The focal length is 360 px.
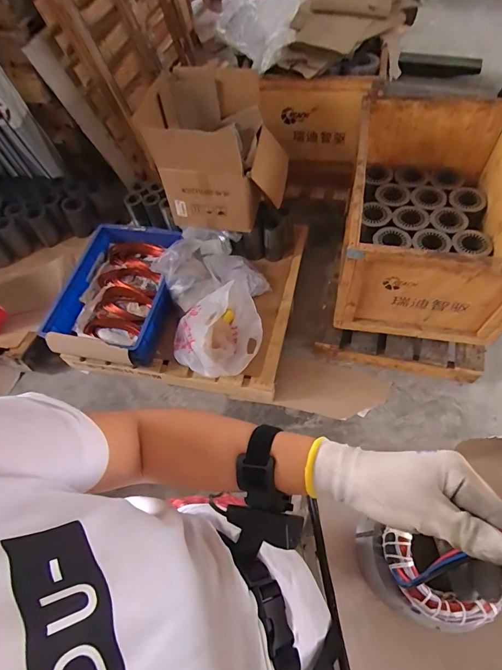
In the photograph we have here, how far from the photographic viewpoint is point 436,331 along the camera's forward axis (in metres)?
1.409

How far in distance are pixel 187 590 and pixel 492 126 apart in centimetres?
200.2

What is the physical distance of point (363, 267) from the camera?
3.979 feet

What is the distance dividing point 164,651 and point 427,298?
133.0 cm

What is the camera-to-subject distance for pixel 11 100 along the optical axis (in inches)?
72.08

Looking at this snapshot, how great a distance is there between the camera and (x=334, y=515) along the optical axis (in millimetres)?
539

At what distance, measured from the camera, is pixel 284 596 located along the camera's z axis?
333 millimetres

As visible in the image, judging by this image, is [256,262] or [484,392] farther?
[256,262]

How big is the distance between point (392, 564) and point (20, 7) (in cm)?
242.0

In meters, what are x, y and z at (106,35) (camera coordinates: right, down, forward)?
(-0.747, -1.532, 2.151)

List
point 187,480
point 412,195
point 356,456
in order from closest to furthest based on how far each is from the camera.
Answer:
point 356,456, point 187,480, point 412,195

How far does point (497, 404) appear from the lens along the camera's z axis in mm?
1485

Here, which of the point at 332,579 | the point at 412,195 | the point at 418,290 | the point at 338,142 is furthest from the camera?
the point at 338,142

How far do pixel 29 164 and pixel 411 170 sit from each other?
75.78 inches

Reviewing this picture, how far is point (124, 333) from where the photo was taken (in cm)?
160.6

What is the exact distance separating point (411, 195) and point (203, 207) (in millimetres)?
939

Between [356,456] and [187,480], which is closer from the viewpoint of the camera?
[356,456]

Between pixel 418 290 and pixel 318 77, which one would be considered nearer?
pixel 418 290

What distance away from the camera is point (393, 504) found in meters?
0.244

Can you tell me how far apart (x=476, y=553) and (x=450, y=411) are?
1.502 metres

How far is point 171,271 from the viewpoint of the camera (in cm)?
164.6

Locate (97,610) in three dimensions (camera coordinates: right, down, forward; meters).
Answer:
(-0.079, 0.143, 0.176)

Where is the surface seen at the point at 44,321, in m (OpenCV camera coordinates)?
(-0.951, -0.045, 1.756)
